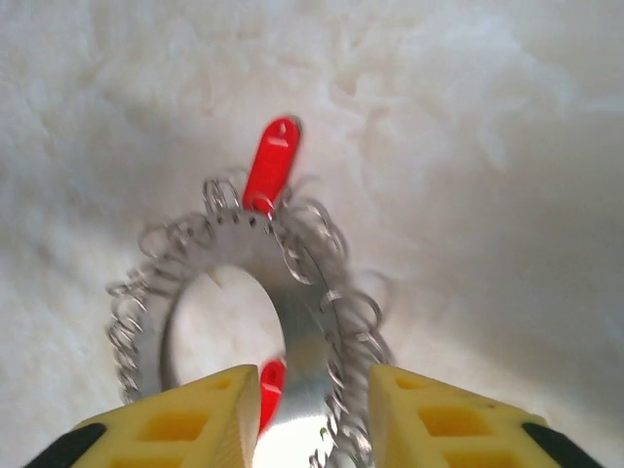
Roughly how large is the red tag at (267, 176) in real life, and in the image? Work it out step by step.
True span ≈ 4.5 cm
Endpoints: (257, 210), (287, 117)
Span in the image = √((287 − 257)² + (210 − 117)²) = 98 px
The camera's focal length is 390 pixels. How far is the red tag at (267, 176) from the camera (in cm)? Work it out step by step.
Depth = focal length × true span / span in the image = 390 × 4.5 / 98 = 17.9 cm
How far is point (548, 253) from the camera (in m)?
0.120
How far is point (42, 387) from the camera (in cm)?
27.7
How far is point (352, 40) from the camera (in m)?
0.166
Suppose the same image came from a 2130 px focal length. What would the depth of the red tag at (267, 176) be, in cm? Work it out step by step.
Depth = focal length × true span / span in the image = 2130 × 4.5 / 98 = 97.8 cm
